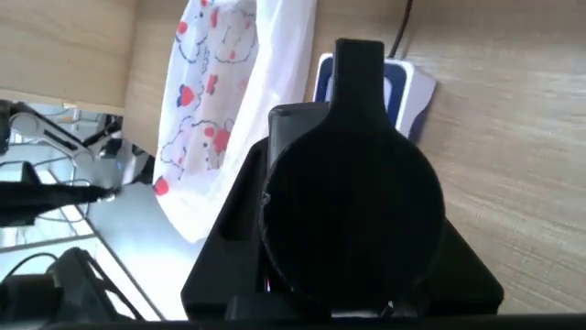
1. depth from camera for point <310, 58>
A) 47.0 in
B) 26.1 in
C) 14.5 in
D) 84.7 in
C
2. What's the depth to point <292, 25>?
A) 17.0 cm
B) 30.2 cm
B
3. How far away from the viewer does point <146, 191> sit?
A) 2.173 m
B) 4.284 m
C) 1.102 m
A
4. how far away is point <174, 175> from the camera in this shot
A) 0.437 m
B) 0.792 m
A
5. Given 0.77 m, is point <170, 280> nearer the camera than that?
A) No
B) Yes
A
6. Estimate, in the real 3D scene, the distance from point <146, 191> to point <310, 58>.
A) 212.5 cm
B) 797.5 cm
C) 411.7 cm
A
